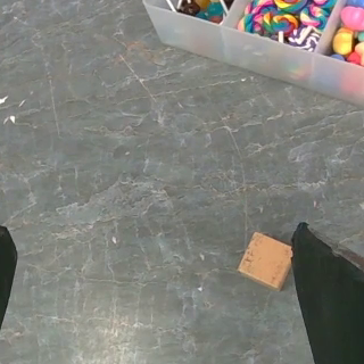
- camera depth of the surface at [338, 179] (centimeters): 37.5
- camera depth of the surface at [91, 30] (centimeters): 46.5
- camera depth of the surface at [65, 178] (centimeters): 42.3
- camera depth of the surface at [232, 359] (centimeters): 35.2
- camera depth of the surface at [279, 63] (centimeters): 38.1
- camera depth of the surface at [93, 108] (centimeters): 43.8
